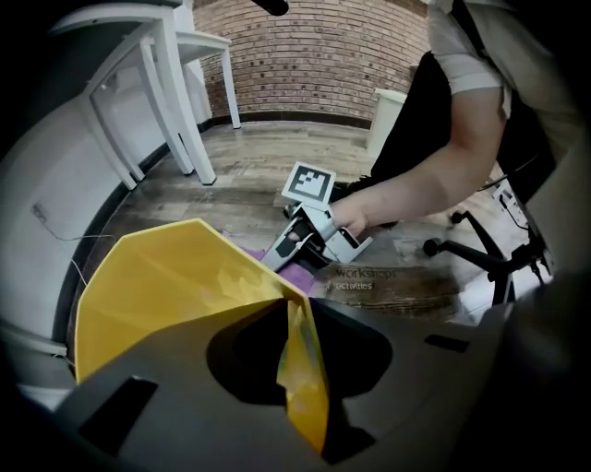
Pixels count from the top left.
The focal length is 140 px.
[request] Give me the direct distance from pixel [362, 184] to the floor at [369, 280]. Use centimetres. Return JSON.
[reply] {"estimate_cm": 31.2}
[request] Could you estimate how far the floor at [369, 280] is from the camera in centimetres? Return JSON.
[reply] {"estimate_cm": 35.1}
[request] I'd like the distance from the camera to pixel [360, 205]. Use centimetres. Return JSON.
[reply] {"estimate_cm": 20.6}
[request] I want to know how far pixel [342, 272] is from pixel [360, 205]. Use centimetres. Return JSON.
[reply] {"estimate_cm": 22.2}
